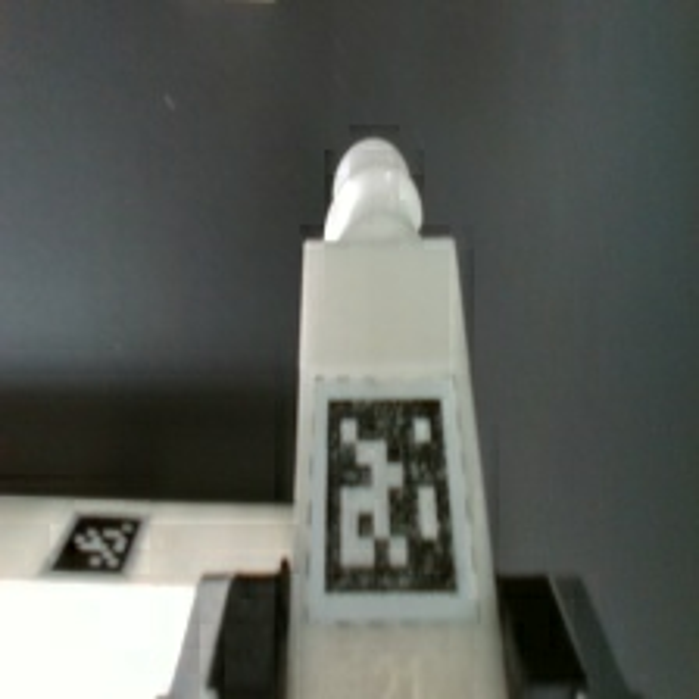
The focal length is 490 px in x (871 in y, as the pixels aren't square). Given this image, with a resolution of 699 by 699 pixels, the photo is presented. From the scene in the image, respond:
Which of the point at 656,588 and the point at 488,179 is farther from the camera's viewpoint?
the point at 656,588

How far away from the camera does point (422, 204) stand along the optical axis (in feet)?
0.524

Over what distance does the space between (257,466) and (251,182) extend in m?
0.053

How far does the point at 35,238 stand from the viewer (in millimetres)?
151

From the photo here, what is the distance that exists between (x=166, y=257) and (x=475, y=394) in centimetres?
10.5

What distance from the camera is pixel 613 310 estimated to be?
0.171 m

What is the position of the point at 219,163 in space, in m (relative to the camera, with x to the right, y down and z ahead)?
(-0.042, -0.031, 0.152)

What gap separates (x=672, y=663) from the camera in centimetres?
19.3

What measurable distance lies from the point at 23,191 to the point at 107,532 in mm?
63

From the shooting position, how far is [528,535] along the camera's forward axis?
18.0 cm

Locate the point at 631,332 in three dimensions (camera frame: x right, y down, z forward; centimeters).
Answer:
(9.7, -0.2, 17.3)

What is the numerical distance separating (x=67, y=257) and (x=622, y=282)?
0.594 ft

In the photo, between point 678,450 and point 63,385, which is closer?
point 63,385

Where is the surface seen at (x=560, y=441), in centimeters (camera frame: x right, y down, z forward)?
(7.3, 2.0, 17.6)

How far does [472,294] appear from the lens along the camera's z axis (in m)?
0.165

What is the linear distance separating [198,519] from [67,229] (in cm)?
6.4

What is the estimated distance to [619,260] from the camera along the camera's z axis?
0.553 feet

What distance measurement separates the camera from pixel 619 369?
17.4cm

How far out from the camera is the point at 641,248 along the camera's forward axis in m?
0.169

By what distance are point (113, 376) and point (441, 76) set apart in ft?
0.383
